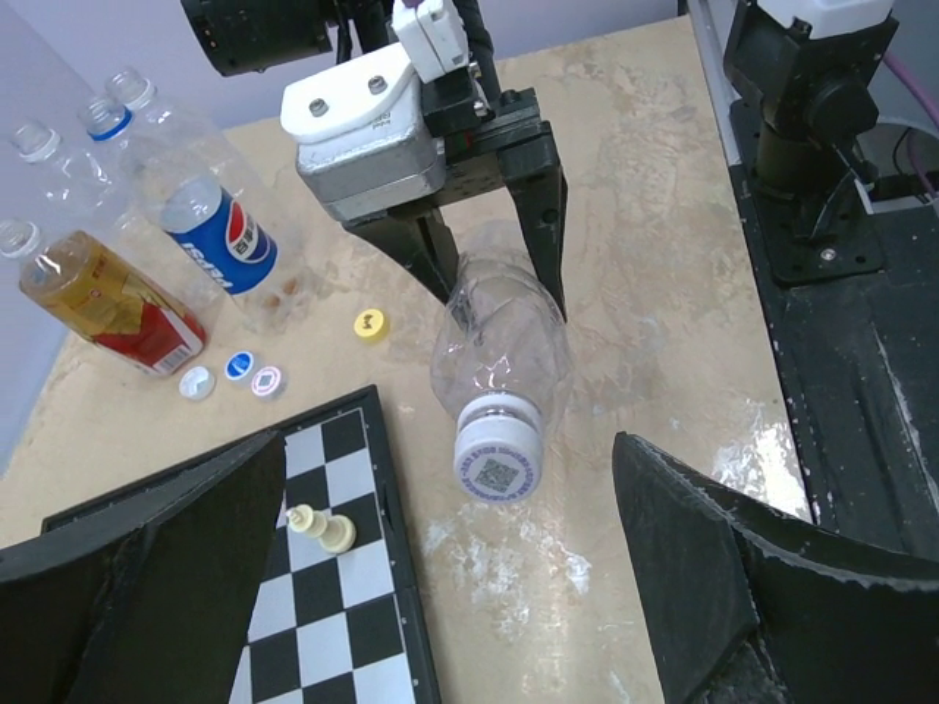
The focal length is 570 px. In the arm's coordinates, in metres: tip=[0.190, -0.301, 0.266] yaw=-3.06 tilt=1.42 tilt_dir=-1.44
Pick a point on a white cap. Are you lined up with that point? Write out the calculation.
White cap: pixel (501, 451)
Where the gripper would land, going straight down: (597, 604)
Error right in the image ≈ 0.004 m
Error up in the image ≈ 0.015 m
Image right, in the arm's axes = (cos(yaw), sin(yaw)) = (cos(-3.06), sin(-3.06)) = (-0.997, -0.082)
Image up, in the arm's axes = (-sin(yaw), cos(yaw)) = (0.082, -0.997)
Move = error right × image right + error up × image up = 0.004 × (-0.997, -0.082) + 0.015 × (0.082, -0.997) = (-0.003, -0.015) m
Goal = tip + move = (0.190, -0.301) + (-0.003, -0.015) = (0.187, -0.316) m
Distance to move = √((-0.003)² + (-0.015)²) = 0.015 m
Lined up (within 0.02 m)? 0.015 < 0.02, so yes
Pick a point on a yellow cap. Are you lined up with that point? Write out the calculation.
Yellow cap: pixel (370, 323)
Where the gripper would land, going straight down: (597, 604)
Error right in the image ≈ -0.165 m
Error up in the image ≈ 0.235 m
Image right, in the arm's axes = (cos(yaw), sin(yaw)) = (cos(-3.06), sin(-3.06)) = (-0.997, -0.082)
Image up, in the arm's axes = (-sin(yaw), cos(yaw)) = (0.082, -0.997)
Move = error right × image right + error up × image up = -0.165 × (-0.997, -0.082) + 0.235 × (0.082, -0.997) = (0.184, -0.221) m
Goal = tip + move = (0.190, -0.301) + (0.184, -0.221) = (0.374, -0.522) m
Distance to move = √(0.184² + (-0.221)²) = 0.288 m
Lined up (within 0.02 m)? 0.288 ≥ 0.02, so no
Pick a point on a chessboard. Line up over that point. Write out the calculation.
Chessboard: pixel (338, 631)
Where the gripper would land, going straight down: (597, 604)
Error right in the image ≈ -0.162 m
Error up in the image ≈ -0.011 m
Image right, in the arm's axes = (cos(yaw), sin(yaw)) = (cos(-3.06), sin(-3.06)) = (-0.997, -0.082)
Image up, in the arm's axes = (-sin(yaw), cos(yaw)) = (0.082, -0.997)
Move = error right × image right + error up × image up = -0.162 × (-0.997, -0.082) + (-0.011) × (0.082, -0.997) = (0.161, 0.024) m
Goal = tip + move = (0.190, -0.301) + (0.161, 0.024) = (0.351, -0.277) m
Distance to move = √(0.161² + 0.024²) = 0.163 m
Lined up already (within 0.02 m)? 0.163 ≥ 0.02, so no
